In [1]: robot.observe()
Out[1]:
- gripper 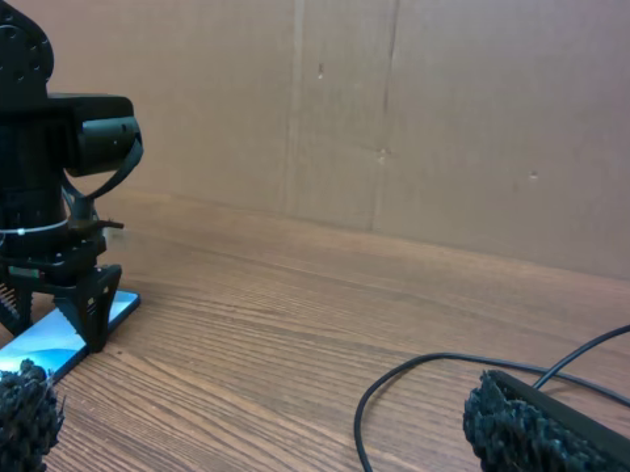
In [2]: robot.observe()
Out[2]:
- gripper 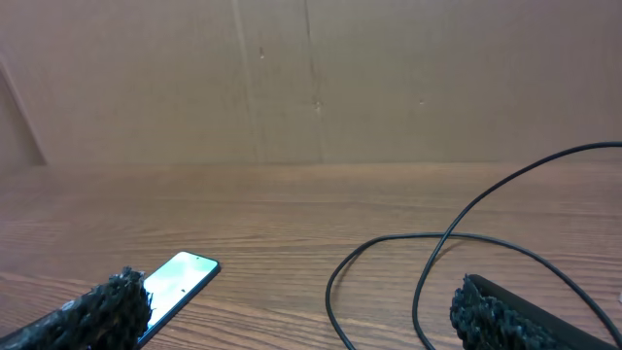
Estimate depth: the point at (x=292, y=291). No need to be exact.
I'd estimate 349 mm.
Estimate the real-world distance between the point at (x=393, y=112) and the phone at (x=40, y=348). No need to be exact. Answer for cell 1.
roughly 498 mm
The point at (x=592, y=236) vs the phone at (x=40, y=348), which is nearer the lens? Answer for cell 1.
The phone at (x=40, y=348), it seems.
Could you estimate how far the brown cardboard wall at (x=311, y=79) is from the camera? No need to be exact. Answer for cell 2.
The depth is 594 mm.
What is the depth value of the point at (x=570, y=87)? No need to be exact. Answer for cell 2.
484 mm.
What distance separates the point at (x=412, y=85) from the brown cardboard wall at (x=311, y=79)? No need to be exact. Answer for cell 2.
183 mm
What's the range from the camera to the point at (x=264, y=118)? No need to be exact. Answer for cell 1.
657 mm from the camera.
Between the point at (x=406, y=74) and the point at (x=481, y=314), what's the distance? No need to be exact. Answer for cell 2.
Estimated: 520 mm.
